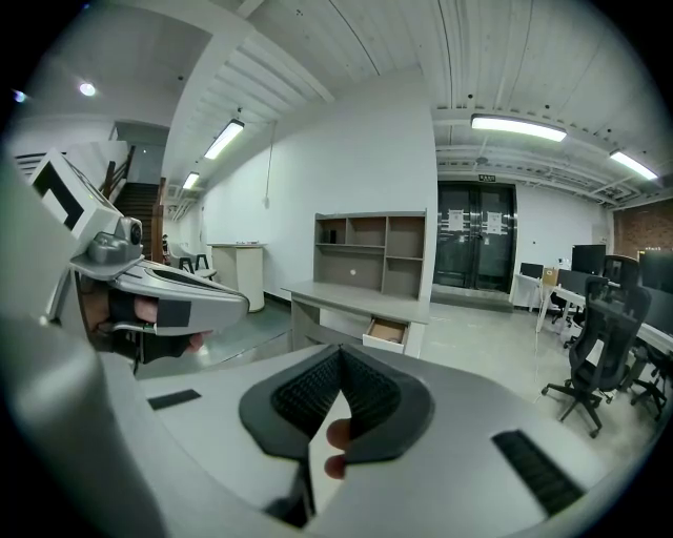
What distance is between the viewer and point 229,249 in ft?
5.092

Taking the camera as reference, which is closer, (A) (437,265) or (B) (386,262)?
(B) (386,262)

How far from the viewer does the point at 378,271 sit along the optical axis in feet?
3.919

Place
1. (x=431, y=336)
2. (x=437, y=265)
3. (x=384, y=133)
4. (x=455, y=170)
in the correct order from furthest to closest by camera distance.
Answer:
(x=437, y=265) → (x=455, y=170) → (x=431, y=336) → (x=384, y=133)

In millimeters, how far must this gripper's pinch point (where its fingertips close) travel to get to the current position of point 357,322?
1117

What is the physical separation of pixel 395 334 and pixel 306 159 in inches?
69.86

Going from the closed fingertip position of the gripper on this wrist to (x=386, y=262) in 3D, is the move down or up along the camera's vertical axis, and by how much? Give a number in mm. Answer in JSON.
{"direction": "up", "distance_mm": 91}

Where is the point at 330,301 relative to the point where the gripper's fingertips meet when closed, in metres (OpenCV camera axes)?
(-0.046, 0.142, 0.802)

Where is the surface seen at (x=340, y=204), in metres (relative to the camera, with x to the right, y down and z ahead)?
(0.003, -0.548, 1.315)

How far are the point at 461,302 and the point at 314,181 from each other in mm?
3304

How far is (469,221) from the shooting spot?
274.9 centimetres

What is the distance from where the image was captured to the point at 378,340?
683 millimetres

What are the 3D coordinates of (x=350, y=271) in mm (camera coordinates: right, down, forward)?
(90, 33, 1316)

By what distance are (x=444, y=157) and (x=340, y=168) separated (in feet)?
6.660

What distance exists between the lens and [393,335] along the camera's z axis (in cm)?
77.5

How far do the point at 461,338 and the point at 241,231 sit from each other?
134.84 inches

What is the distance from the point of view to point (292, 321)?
1.144 meters

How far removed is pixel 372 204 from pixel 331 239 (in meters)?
0.425

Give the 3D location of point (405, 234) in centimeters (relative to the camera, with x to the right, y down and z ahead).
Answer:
(46.2, -23.2, 106.1)

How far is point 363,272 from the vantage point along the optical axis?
126.1cm

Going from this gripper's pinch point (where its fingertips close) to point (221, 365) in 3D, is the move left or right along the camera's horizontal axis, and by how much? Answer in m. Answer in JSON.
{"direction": "left", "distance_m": 0.748}

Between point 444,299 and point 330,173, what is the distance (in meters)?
3.086

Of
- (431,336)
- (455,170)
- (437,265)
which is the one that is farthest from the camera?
(437,265)

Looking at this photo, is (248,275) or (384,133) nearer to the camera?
(384,133)

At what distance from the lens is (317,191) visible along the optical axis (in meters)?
1.431

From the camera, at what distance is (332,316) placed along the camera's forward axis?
1443 millimetres

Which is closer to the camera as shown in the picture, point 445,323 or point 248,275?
point 248,275
